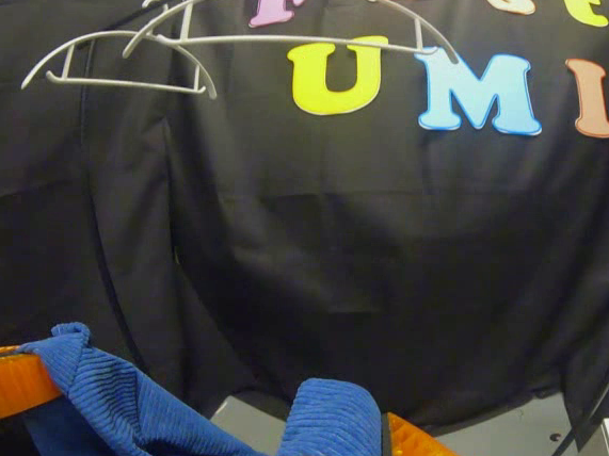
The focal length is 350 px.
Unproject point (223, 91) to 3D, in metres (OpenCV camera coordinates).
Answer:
(-0.270, -0.485, 0.977)

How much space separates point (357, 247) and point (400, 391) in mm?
565

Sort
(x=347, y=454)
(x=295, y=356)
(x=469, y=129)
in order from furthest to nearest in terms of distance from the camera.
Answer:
(x=295, y=356) → (x=469, y=129) → (x=347, y=454)

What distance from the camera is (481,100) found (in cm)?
74.4

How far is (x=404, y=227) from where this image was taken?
84.5cm

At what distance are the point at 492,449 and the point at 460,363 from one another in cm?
33.7

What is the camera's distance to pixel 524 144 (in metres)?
0.713

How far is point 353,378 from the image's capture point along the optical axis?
38.54 inches

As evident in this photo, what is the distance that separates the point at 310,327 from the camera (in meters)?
0.979

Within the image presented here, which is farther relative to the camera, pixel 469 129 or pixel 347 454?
pixel 469 129

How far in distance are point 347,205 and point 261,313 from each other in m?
0.461

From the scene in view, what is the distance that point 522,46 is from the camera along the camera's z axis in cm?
70.9

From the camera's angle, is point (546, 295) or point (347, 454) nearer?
point (347, 454)

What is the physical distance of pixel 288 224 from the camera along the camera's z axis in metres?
0.923

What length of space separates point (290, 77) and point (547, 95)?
0.731 meters

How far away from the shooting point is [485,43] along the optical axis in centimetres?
74.9

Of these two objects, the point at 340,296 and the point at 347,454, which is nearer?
the point at 347,454

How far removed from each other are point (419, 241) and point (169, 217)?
75.8cm

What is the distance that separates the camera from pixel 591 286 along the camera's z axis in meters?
0.769

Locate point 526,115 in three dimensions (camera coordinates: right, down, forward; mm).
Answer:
(559, -360, 720)

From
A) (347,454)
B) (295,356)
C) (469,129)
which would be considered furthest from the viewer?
(295,356)

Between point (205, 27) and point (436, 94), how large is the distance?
37.65 inches

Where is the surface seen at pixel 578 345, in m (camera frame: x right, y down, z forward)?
(0.908, 0.438, 0.810)
